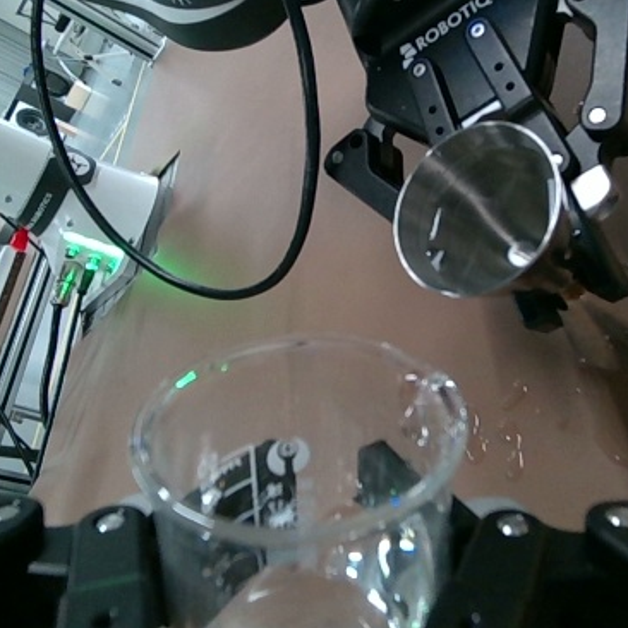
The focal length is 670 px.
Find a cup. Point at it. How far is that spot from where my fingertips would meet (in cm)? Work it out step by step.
Where the fingertips would meet: pixel (333, 463), depth ≈ 16.4 cm
Cup: pixel (297, 458), depth ≈ 13.7 cm
Ahead = object depth - fingertip depth = 13.7 - 16.4 = -2.7 cm
Right of the fingertips ≈ -0.6 cm
Down from the fingertips ≈ -1.1 cm
Total distance = √(ahead² + right² + down²) = √((-2.7)² + (-0.6)² + (-1.1)²) = 3.0 cm
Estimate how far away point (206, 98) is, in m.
0.954
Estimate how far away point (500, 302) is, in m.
0.330
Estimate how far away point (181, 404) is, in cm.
13.6
